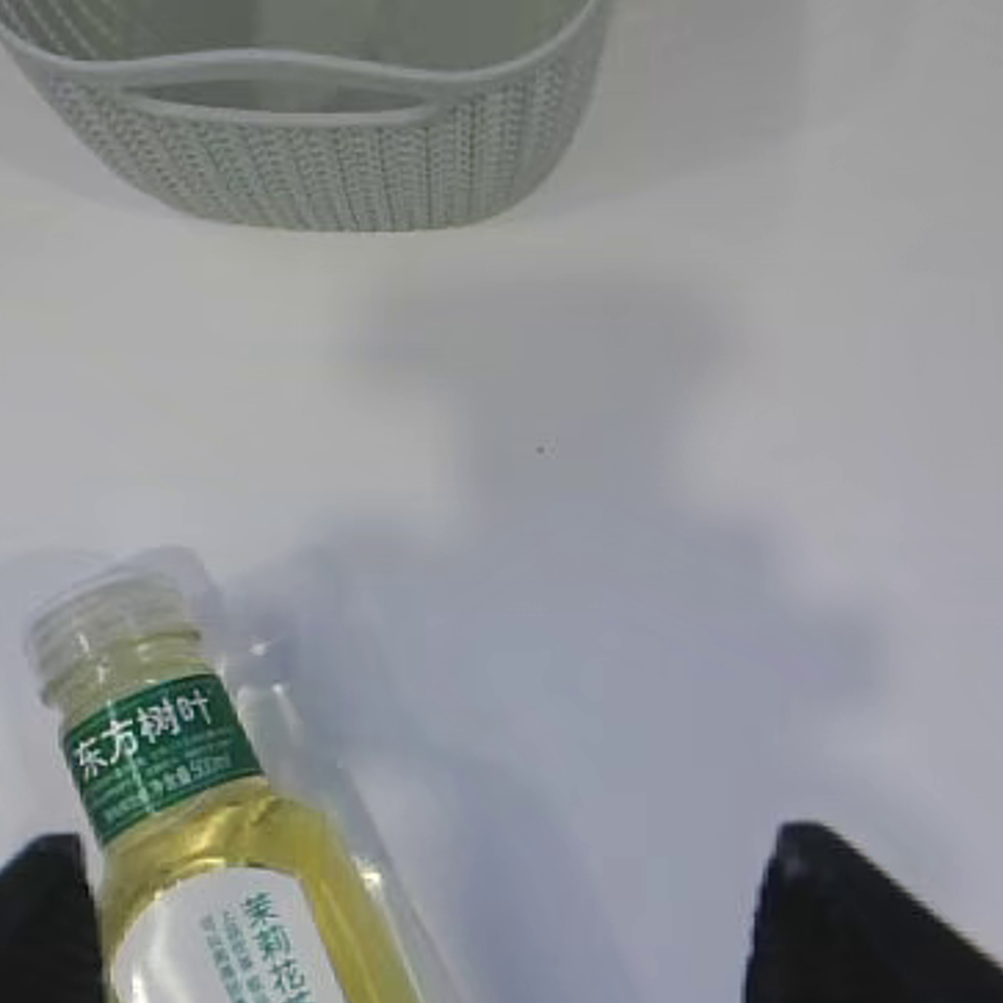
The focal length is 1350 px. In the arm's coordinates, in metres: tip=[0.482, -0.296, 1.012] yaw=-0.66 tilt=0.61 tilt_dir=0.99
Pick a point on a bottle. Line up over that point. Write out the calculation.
Bottle: at (269, 996)
Spot straight below the gripper: (452, 843)
Error right in the image ~ -0.037 m
Error up in the image ~ -0.030 m
Image right, in the arm's axes = (cos(yaw), sin(yaw)) = (cos(-0.66), sin(-0.66)) = (0.790, -0.613)
Image up, in the arm's axes = (-sin(yaw), cos(yaw)) = (0.613, 0.790)
Move = error right * image right + error up * image up = -0.037 * (0.790, -0.613) + (-0.030) * (0.613, 0.790) = (-0.048, -0.001) m
Target = tip + move = (0.482, -0.296) + (-0.048, -0.001) = (0.434, -0.297) m
Length of the move = sqrt((-0.048)**2 + (-0.001)**2) = 0.048 m
Lined up before the move (within 0.02 m)? 0.048 >= 0.02, so no
